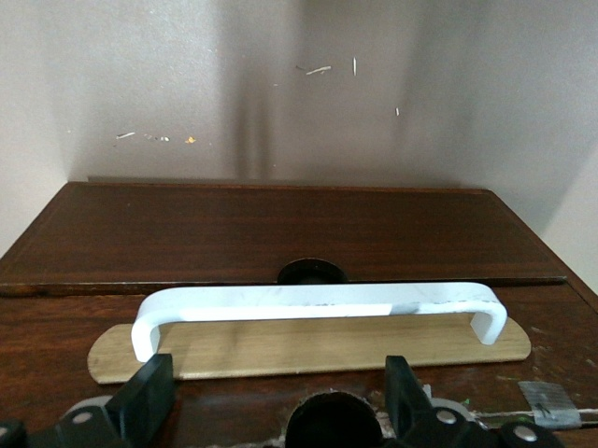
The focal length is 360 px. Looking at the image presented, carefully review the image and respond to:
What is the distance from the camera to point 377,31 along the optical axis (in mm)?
233

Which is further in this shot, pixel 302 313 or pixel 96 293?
pixel 96 293

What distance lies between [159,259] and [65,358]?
68mm

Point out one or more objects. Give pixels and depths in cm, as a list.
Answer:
- drawer [307,373]: 15.5 cm
- white handle [318,301]: 14.7 cm

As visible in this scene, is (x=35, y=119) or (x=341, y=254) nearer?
(x=341, y=254)

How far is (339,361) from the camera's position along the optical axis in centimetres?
15.8

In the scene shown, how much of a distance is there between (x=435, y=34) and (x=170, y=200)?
0.213 meters

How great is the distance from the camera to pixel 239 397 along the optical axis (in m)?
0.144

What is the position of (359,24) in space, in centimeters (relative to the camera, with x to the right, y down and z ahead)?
(3.7, -13.0, 23.0)

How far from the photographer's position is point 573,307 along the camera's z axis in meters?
0.201

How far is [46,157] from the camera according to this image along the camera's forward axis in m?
0.257

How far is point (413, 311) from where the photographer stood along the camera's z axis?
0.502ft

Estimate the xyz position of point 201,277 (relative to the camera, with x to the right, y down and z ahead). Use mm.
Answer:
(-54, 27, 195)

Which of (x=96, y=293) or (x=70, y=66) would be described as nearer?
(x=96, y=293)

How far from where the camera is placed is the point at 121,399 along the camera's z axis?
4.63 inches

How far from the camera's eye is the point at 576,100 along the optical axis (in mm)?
275

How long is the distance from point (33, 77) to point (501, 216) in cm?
33.7
